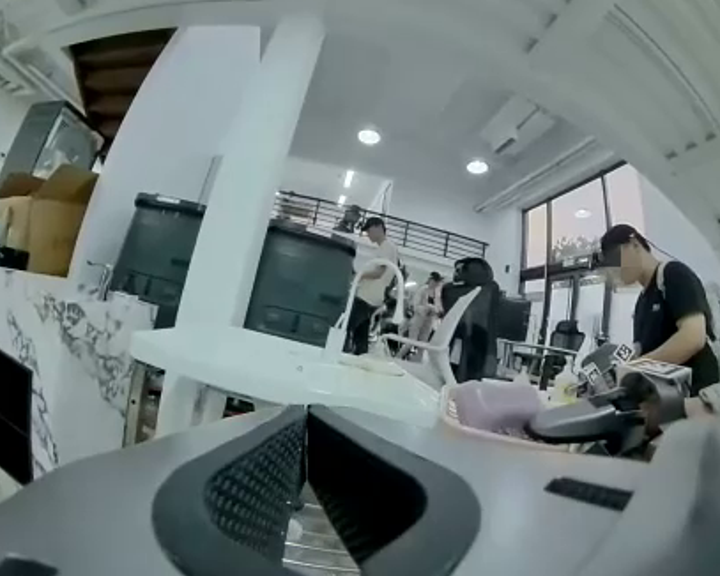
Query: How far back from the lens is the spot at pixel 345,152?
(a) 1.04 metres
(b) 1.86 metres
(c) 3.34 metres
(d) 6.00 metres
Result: d
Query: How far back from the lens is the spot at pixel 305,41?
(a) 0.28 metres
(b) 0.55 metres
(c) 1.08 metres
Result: c
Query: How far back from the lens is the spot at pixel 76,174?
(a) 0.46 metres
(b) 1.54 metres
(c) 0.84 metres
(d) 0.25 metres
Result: c
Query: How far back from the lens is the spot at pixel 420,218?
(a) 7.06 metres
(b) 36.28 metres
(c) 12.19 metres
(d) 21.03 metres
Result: a
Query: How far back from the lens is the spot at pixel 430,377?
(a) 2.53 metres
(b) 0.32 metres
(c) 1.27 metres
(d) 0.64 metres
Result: c
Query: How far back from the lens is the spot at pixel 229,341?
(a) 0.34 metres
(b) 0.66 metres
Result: b
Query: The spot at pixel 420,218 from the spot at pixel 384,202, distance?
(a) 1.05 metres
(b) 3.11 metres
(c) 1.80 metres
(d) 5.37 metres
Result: a
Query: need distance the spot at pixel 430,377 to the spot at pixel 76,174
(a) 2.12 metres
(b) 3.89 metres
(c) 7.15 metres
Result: a
